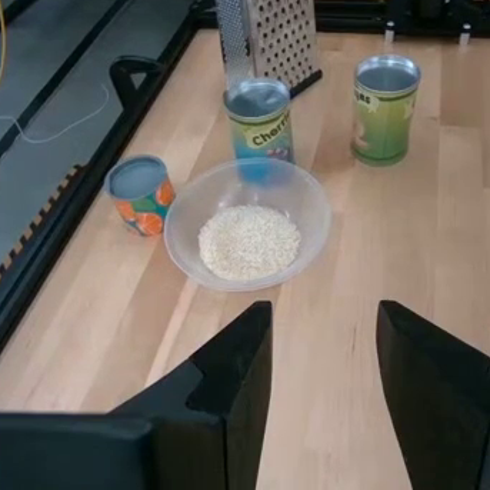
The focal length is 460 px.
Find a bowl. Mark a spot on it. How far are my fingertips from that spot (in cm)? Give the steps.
Where the fingertips would meet: at (323, 318), depth ≈ 11.0 cm
Bowl: at (265, 182), depth ≈ 48.5 cm
Ahead = object depth - fingertip depth = 48.5 - 11.0 = 37.5 cm
Right of the fingertips ≈ -2.6 cm
Down from the fingertips ≈ -7.7 cm
Total distance = √(ahead² + right² + down²) = √(37.5² + (-2.6)² + (-7.7)²) = 38.4 cm
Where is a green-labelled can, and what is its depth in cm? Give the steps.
Pixel: (257, 97)
Opposite edges: (255, 78), (260, 155)
Apparent span = √((260 - 255)² + (155 - 78)²) = 77 px
True span ≈ 8.4 cm
Depth = focal length × true span / apparent span = 460 × 8.4 / 77 = 50.2 cm
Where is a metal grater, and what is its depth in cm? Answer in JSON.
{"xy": [265, 3], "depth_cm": 51.3}
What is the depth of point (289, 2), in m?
0.539
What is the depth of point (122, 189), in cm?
46.9
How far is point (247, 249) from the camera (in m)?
0.458
